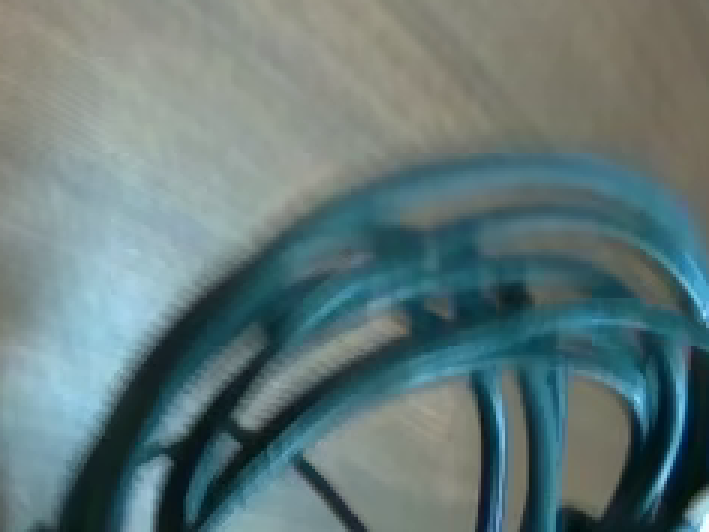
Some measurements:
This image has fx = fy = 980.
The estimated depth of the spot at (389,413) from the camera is 382 mm.
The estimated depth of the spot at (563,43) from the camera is 422 mm.
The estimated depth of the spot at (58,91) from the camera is 240 mm.
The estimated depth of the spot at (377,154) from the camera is 342 mm.
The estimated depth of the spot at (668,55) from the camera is 502 mm.
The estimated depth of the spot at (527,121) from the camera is 413 mm.
